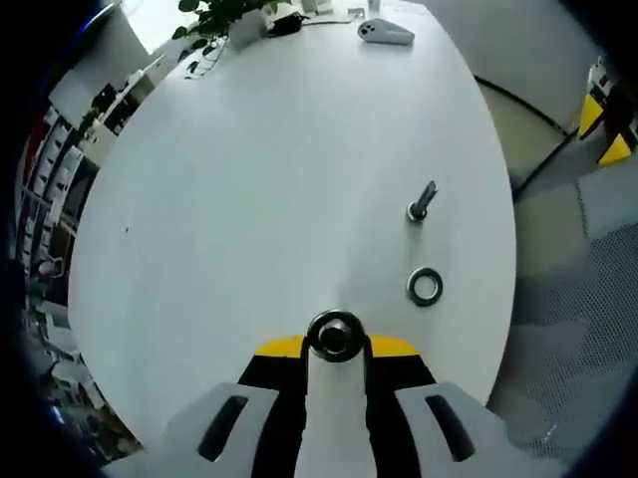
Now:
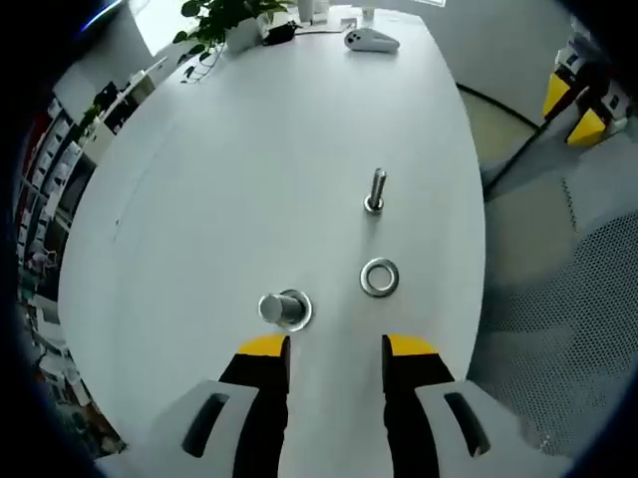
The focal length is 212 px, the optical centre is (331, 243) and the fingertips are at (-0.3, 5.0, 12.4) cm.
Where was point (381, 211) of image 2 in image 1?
[423, 220]
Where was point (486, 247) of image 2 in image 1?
[516, 250]
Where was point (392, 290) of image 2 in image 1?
[436, 298]
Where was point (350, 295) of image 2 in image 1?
[394, 301]
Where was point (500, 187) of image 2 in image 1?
[529, 191]
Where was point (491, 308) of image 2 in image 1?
[519, 310]
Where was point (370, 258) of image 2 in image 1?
[415, 267]
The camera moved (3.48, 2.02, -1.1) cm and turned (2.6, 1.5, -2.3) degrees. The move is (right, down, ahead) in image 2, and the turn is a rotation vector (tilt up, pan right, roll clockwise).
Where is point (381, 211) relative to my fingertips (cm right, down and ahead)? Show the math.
Same point in image 1: (423, 220)
Lens distortion: too large to triangulate
Estimated depth ≈ 21.1 cm
Right of the camera = (x - centre x) * depth / focal length = (381 - 331) * 21.1 / 212 = 5.0 cm
Down from the camera = (y - centre y) * depth / focal length = (211 - 243) * 21.1 / 212 = -3.2 cm
From the fingertips = (right, down, depth) - fingertips = (5.0, -3.2, 21.1) - (-0.3, 5.0, 12.4) = (5.3, -8.2, 8.7) cm
Would closing now pinch that exact spot? no
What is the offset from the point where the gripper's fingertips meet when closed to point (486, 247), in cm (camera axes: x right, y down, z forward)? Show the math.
Same point in image 1: (516, 250)
Lens distortion: too large to triangulate
Estimated depth ≈ 19.8 cm
Right of the camera ≈ 18.1 cm
Down from the camera ≈ 0.5 cm
From the fingertips = (right, down, depth) - fingertips = (18.1, 0.5, 19.8) - (-0.3, 5.0, 12.4) = (18.4, -4.5, 7.4) cm
Would closing now pinch that exact spot? no
